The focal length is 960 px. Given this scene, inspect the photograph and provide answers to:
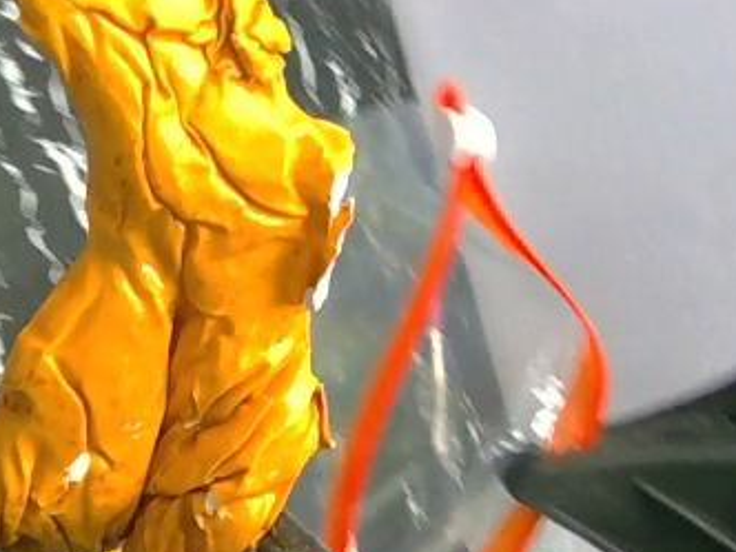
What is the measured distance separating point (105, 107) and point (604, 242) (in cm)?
76.2

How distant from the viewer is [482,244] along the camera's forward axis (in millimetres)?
306

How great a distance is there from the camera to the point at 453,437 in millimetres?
314

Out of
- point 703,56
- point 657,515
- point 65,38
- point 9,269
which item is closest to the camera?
point 65,38

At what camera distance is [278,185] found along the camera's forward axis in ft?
0.360

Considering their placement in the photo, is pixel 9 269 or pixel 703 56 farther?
pixel 703 56

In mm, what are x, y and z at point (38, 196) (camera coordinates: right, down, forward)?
(-164, -42, 467)

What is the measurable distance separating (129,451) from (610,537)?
9.44 inches

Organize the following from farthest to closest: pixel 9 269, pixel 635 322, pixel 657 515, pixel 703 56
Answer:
pixel 635 322 → pixel 703 56 → pixel 9 269 → pixel 657 515

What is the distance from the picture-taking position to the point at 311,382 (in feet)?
0.389

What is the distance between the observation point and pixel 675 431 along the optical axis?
32.2cm

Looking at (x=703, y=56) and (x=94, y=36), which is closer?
(x=94, y=36)

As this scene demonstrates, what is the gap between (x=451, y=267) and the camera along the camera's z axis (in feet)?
1.003

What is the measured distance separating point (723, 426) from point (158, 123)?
0.864 feet

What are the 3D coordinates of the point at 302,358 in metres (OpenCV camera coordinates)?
(-0.008, 0.010, 0.117)

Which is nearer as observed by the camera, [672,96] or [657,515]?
[657,515]

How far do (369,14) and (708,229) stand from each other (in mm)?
301

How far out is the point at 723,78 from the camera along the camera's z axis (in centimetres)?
77.2

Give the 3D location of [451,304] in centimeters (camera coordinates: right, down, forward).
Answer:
(2.4, 0.9, 30.9)

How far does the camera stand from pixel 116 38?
100 mm

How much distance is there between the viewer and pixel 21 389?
4.24 inches

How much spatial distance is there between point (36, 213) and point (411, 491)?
0.830 feet

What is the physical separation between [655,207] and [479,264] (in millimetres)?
536
